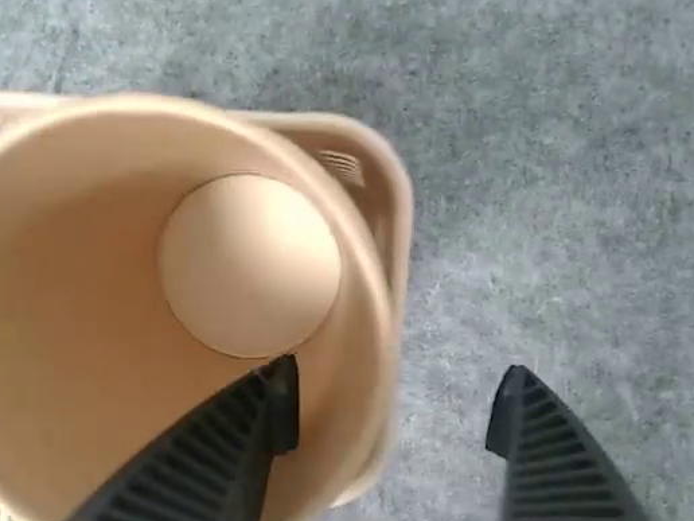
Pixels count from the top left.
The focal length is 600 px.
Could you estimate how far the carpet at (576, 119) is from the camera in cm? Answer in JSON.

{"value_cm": 26.2}

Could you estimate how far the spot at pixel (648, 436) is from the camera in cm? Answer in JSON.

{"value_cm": 26.0}

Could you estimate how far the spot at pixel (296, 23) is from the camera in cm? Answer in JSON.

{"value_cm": 27.2}

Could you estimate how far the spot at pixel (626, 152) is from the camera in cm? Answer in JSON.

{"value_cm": 26.0}

